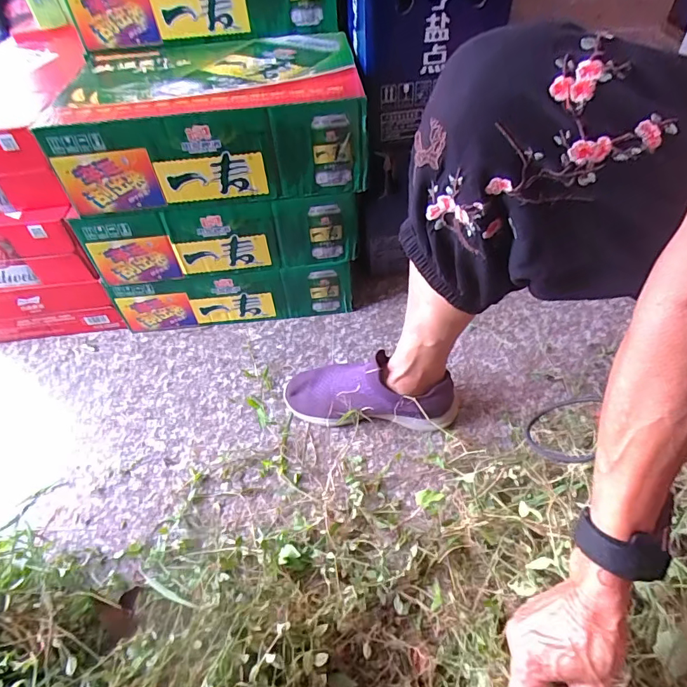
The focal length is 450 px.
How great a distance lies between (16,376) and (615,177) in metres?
0.92

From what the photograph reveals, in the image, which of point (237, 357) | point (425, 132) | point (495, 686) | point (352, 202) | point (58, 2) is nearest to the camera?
point (425, 132)

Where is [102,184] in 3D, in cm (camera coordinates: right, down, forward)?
(-32.1, -21.2, 59.5)

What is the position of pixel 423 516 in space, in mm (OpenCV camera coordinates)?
(99, 214, 553)

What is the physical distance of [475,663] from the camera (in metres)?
0.43

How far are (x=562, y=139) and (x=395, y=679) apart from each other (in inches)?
19.69

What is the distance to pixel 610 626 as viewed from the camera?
321 millimetres

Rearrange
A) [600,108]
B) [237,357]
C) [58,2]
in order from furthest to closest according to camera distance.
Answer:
[58,2], [237,357], [600,108]

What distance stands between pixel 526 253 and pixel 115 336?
2.419ft

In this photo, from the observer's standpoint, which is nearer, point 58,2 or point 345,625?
point 345,625

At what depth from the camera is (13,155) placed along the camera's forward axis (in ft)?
2.04

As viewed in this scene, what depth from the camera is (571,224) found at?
0.30m

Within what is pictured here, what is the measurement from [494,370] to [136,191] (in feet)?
1.91

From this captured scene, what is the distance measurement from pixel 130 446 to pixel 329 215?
451mm

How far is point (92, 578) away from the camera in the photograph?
0.51 metres

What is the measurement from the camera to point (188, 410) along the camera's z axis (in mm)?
696

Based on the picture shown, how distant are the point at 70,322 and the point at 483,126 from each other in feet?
2.62

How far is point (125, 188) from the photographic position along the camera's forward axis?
60.3cm

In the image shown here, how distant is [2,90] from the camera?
3.433 ft

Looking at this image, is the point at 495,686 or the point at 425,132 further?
the point at 495,686

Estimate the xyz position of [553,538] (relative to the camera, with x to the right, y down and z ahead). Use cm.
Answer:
(22.6, 21.0, 48.0)

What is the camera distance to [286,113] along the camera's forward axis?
544 mm
